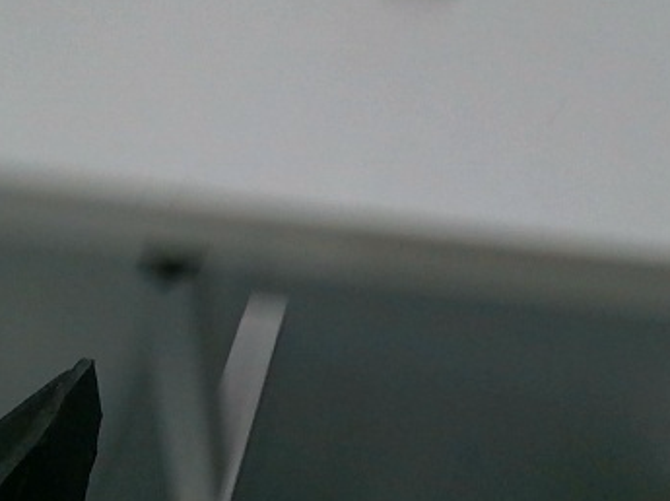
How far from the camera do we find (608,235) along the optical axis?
23.4cm

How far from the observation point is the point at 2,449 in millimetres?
81

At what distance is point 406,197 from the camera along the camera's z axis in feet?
0.798

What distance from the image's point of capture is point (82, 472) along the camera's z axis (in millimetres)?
95

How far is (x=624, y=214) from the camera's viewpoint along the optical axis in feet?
0.792
